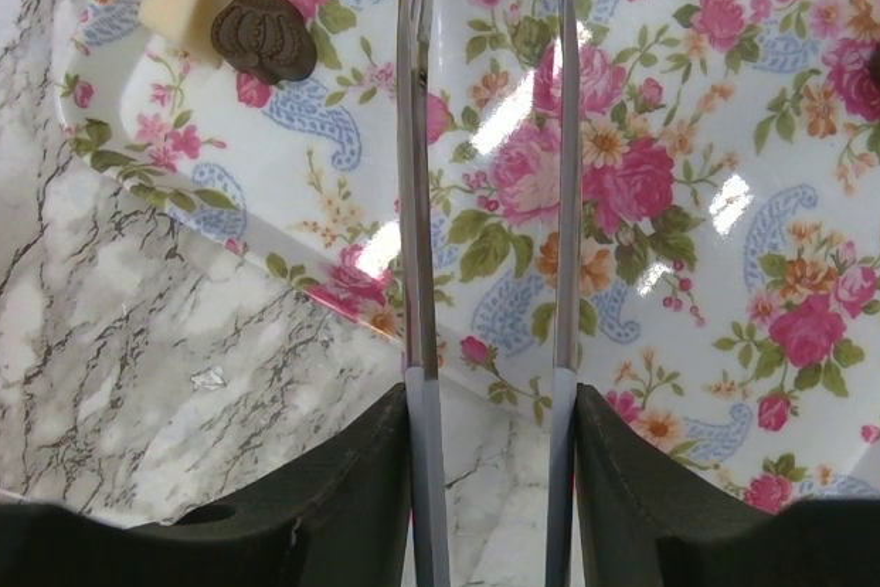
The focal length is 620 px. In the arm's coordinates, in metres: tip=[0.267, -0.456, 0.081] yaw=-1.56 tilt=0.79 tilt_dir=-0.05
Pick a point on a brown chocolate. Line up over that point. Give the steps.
Brown chocolate: pixel (261, 38)
Going straight down, the gripper lands at: (490, 363)
Gap right in the picture ≈ -0.065 m
Gap up in the picture ≈ 0.097 m
Picture right, in the arm's axes = (cos(yaw), sin(yaw)) = (cos(-1.56), sin(-1.56)) = (0.011, -1.000)
Picture up, in the arm's axes = (-sin(yaw), cos(yaw)) = (1.000, 0.011)
Move = gap right × picture right + gap up × picture up = -0.065 × (0.011, -1.000) + 0.097 × (1.000, 0.011) = (0.096, 0.066) m
Goal = tip + move = (0.267, -0.456) + (0.096, 0.066) = (0.363, -0.390) m
Distance to move = √(0.096² + 0.066²) = 0.116 m
Already lined up (within 0.02 m)? 0.116 ≥ 0.02, so no
